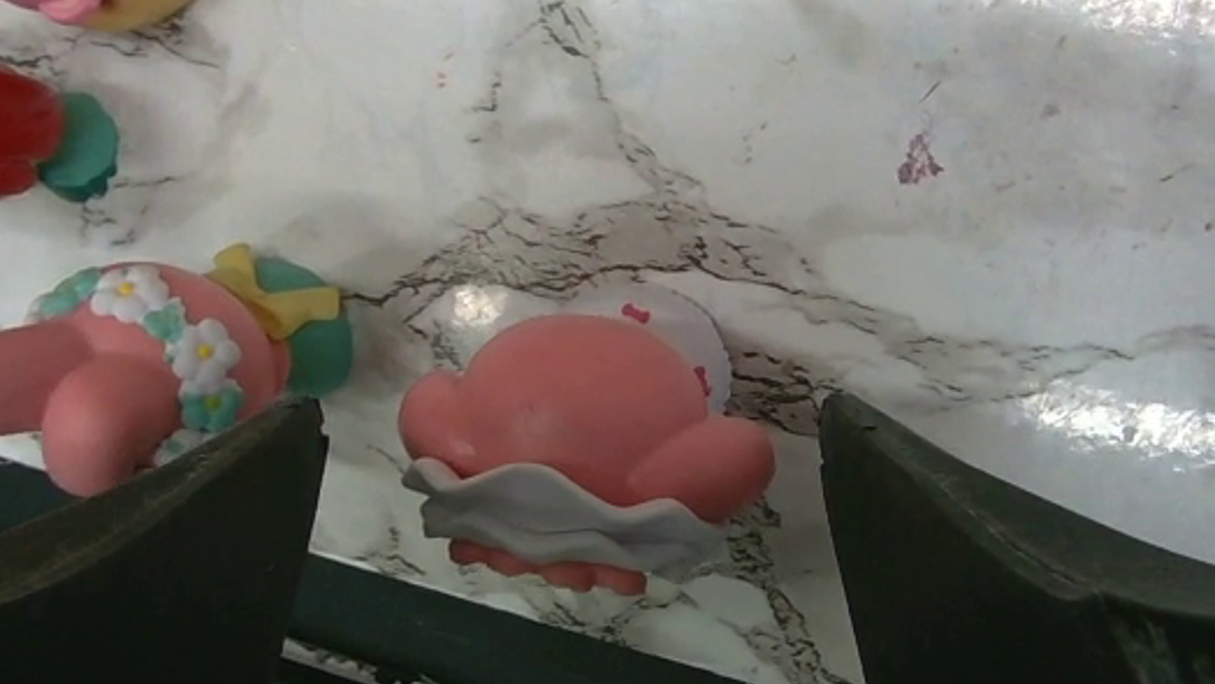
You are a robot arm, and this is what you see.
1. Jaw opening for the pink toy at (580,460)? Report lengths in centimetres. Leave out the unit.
4.2
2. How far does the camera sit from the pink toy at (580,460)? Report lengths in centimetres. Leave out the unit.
12.6
